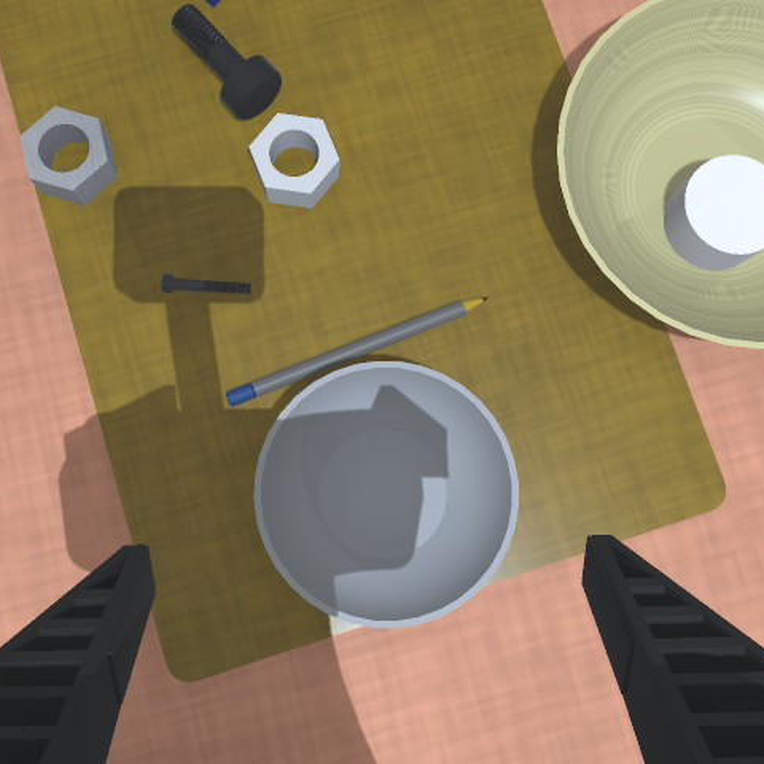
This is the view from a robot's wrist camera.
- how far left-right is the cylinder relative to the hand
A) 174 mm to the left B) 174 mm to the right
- B)
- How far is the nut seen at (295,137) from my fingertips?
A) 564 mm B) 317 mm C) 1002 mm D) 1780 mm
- B)
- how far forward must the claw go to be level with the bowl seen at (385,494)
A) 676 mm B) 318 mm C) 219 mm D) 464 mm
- C)
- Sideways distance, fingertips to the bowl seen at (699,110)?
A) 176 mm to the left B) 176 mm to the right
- B)
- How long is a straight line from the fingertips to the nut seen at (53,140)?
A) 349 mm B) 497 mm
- A)
